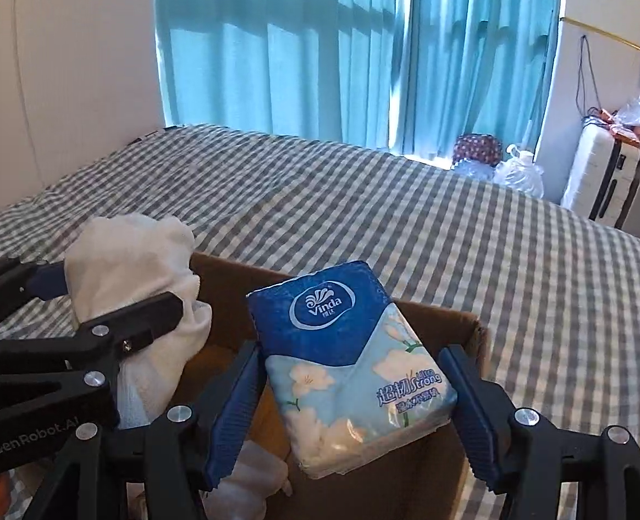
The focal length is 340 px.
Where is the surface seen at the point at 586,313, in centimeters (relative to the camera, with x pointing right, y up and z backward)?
(25.5, -5.2, -25.0)

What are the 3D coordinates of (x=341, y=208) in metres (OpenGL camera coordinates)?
(0.025, 0.061, -0.400)

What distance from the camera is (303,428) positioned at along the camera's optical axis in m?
0.090

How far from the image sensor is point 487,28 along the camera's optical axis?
4.857 feet

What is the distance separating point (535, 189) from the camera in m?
1.220

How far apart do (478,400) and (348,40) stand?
156.9 centimetres

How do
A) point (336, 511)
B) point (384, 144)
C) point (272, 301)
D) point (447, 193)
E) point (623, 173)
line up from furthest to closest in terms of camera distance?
point (384, 144)
point (623, 173)
point (447, 193)
point (336, 511)
point (272, 301)

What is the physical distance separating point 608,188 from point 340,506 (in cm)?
169.6

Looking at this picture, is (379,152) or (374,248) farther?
(379,152)

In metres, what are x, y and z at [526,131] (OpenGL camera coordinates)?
(1.233, 0.790, -1.677)

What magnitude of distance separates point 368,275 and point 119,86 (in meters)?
0.740

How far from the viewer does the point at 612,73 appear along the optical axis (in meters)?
1.088

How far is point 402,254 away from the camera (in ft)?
1.099

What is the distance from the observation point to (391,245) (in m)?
0.345

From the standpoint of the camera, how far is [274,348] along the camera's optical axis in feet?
0.360

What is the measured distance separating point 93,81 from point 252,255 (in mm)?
559

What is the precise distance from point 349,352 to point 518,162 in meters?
1.479

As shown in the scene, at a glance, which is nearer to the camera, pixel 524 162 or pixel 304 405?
pixel 304 405

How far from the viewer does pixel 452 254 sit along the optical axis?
0.329m

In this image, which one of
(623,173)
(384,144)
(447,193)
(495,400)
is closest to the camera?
(495,400)

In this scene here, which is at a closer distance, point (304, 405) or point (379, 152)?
point (304, 405)

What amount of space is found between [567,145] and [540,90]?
364 mm

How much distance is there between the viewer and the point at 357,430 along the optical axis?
8.5 centimetres
